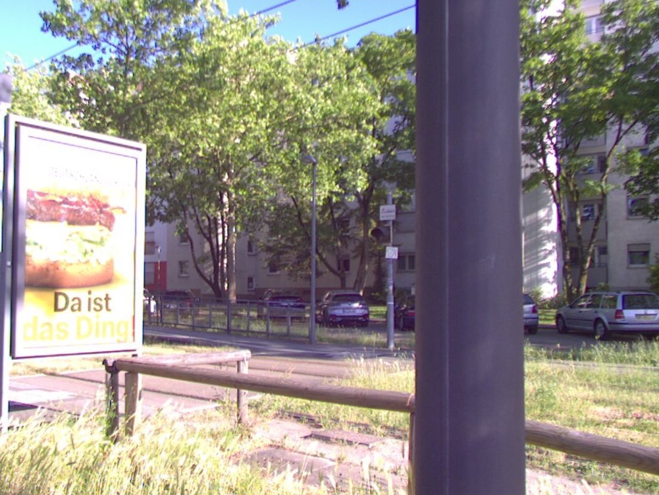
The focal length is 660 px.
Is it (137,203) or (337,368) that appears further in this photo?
(337,368)

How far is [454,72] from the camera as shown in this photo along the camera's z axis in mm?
2076

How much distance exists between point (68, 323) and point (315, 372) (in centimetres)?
644

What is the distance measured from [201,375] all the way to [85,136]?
570cm

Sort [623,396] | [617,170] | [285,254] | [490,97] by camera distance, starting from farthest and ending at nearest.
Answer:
[285,254] > [617,170] > [623,396] > [490,97]

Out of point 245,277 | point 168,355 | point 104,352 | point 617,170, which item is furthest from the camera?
point 245,277

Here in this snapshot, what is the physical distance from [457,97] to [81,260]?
4.32 m

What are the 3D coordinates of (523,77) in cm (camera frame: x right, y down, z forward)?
(55, -47, 202)

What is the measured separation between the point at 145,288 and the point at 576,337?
19.1 metres

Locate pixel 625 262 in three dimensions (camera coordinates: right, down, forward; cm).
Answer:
(1690, 89, 4127)

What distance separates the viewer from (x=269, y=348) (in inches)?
613

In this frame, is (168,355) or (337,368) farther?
(337,368)

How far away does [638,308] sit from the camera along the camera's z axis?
66.9 ft

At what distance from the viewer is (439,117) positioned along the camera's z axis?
2209 millimetres

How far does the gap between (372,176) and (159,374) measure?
2599 centimetres

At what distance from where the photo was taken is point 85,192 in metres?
5.60

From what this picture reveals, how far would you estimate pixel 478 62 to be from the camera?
208 centimetres

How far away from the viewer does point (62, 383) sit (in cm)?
904

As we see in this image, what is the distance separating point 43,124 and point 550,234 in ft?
122

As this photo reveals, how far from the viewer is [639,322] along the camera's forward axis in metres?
20.4

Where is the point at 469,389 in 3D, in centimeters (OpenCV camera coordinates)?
(179, 181, 888)

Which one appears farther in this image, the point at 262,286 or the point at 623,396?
the point at 262,286

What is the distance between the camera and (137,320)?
5960mm
